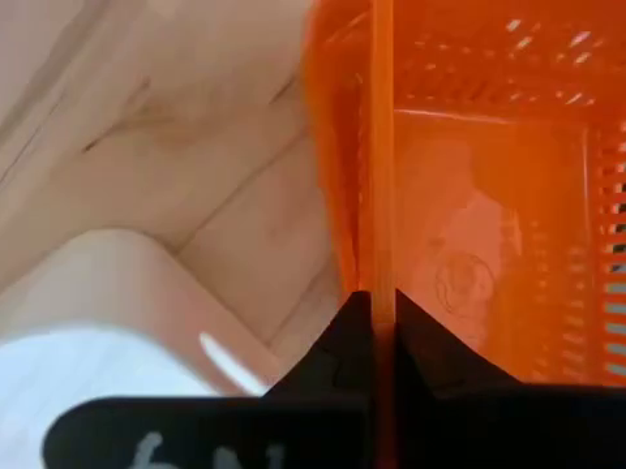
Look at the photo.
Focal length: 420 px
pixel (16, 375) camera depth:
99 millimetres
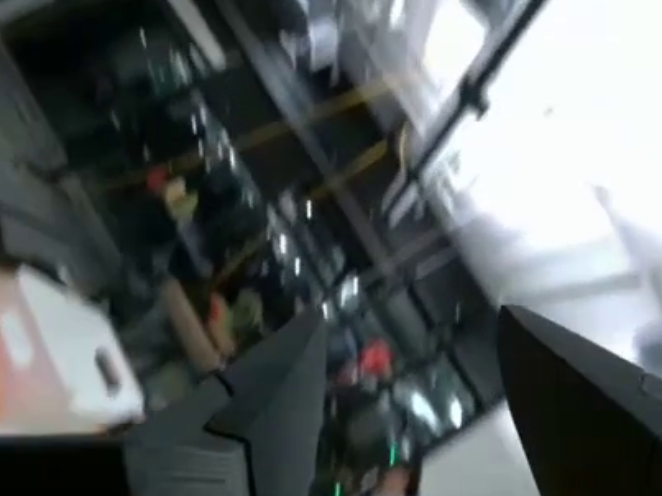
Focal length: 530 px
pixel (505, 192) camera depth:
3672 millimetres
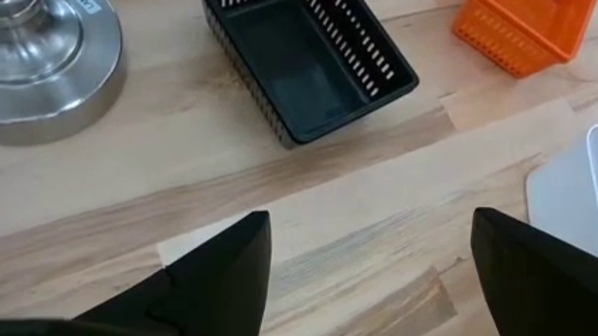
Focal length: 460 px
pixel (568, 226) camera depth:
328 millimetres
